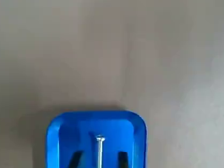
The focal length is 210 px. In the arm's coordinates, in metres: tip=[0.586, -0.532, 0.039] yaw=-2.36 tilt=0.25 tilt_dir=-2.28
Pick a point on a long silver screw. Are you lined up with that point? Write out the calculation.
Long silver screw: at (99, 152)
Going straight down, the gripper lands at: (97, 152)
Error right in the picture: about 0.002 m
Error up in the picture: about -0.001 m
Picture right, in the arm's axes = (cos(yaw), sin(yaw)) = (cos(-2.36), sin(-2.36)) = (-0.710, -0.704)
Picture up, in the arm's axes = (-sin(yaw), cos(yaw)) = (0.704, -0.710)
Move = error right * picture right + error up * picture up = 0.002 * (-0.710, -0.704) + (-0.001) * (0.704, -0.710) = (-0.002, -0.001) m
New position = tip + move = (0.586, -0.532) + (-0.002, -0.001) = (0.584, -0.533) m
Distance to move = sqrt((-0.002)^2 + (-0.001)^2) = 0.002 m
Lined up (within 0.02 m)? 0.002 < 0.02, so yes
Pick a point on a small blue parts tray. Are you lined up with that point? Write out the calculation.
Small blue parts tray: at (95, 130)
Going straight down, the gripper lands at: (97, 152)
Error right in the picture: about -0.001 m
Error up in the picture: about 0.018 m
Picture right, in the arm's axes = (cos(yaw), sin(yaw)) = (cos(-2.36), sin(-2.36)) = (-0.710, -0.704)
Picture up, in the arm's axes = (-sin(yaw), cos(yaw)) = (0.704, -0.710)
Move = error right * picture right + error up * picture up = -0.001 * (-0.710, -0.704) + 0.018 * (0.704, -0.710) = (0.013, -0.012) m
New position = tip + move = (0.586, -0.532) + (0.013, -0.012) = (0.599, -0.544) m
Distance to move = sqrt(0.013^2 + (-0.012)^2) = 0.018 m
Lined up (within 0.02 m)? 0.018 < 0.02, so yes
